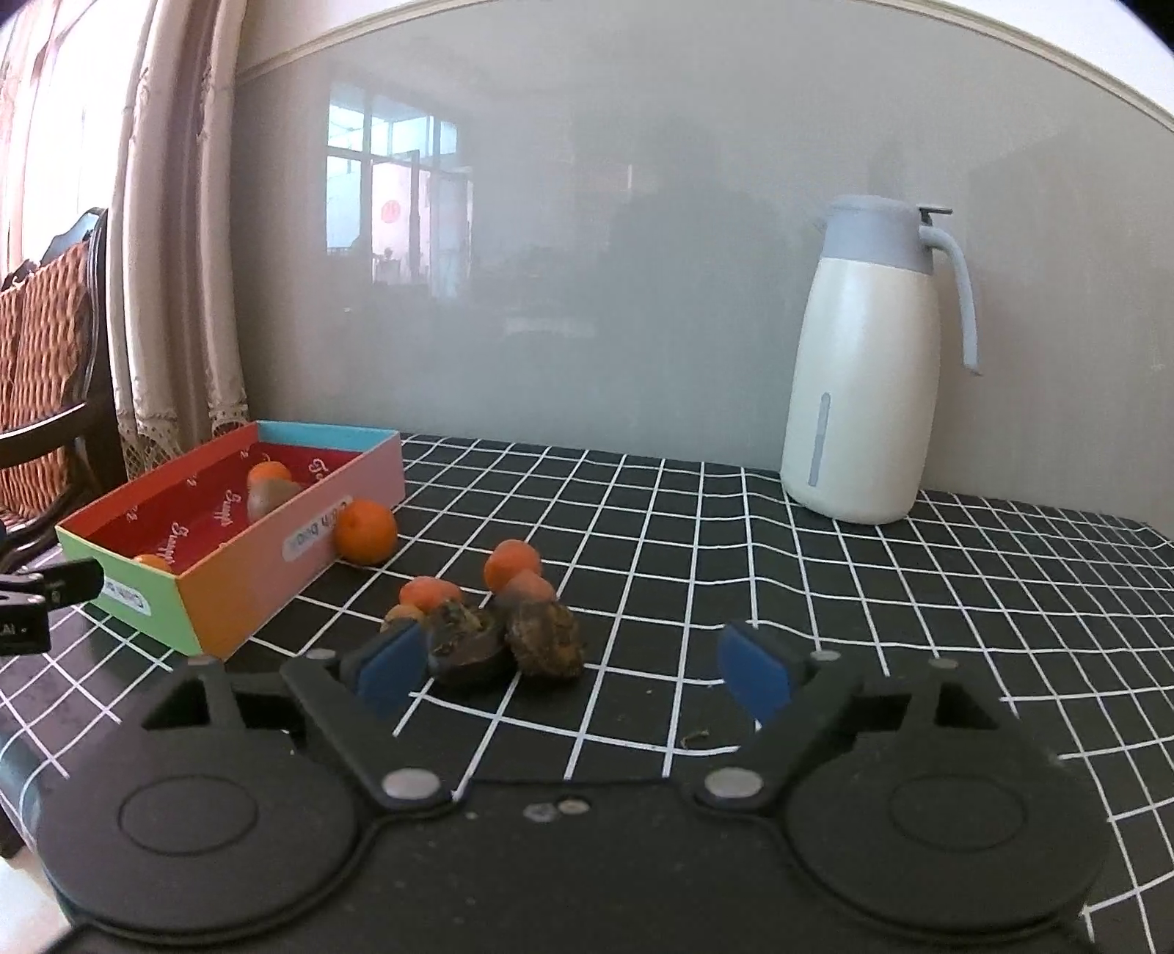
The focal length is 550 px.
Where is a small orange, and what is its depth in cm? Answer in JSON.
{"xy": [365, 531], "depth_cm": 33.2}
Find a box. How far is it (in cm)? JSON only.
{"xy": [234, 571], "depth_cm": 25.3}
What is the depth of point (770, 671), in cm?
9.5
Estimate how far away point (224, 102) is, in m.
0.476
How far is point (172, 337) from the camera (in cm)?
58.4
